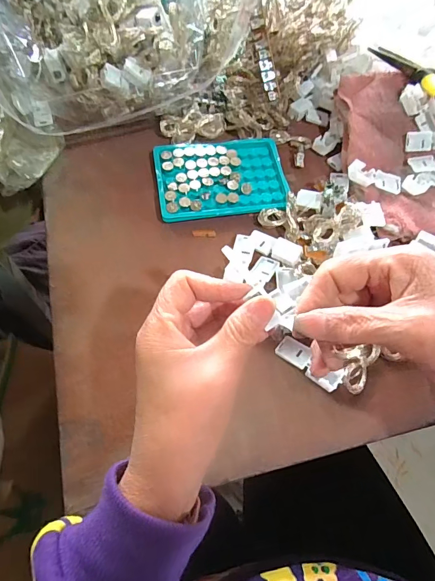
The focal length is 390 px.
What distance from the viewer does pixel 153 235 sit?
385mm

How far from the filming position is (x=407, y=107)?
0.418m

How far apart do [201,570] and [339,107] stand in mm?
551

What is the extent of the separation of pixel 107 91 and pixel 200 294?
11.19 inches

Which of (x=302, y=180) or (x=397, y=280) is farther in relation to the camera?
(x=302, y=180)

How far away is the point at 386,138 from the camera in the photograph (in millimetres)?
413

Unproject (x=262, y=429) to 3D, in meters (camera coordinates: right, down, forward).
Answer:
(0.035, 0.108, 0.304)

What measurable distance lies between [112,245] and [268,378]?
193mm

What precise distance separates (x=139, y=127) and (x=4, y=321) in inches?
20.91

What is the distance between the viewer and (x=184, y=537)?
0.207 m

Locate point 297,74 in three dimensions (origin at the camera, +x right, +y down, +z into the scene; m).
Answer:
(0.086, -0.231, 0.420)

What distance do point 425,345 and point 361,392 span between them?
0.150 metres

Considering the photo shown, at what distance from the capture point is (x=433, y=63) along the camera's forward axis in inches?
18.73

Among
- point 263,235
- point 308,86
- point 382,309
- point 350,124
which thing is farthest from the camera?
point 308,86

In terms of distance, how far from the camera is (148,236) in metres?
0.385

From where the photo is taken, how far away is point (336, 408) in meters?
0.314

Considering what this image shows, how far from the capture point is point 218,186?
1.300 ft

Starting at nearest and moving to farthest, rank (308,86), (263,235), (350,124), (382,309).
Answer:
(382,309) → (263,235) → (350,124) → (308,86)

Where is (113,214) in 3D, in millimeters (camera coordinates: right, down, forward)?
(-105, -76, 395)

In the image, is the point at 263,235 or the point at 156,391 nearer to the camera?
the point at 156,391

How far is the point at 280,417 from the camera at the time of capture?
31.0 cm

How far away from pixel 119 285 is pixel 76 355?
0.235 ft

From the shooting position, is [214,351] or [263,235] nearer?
[214,351]
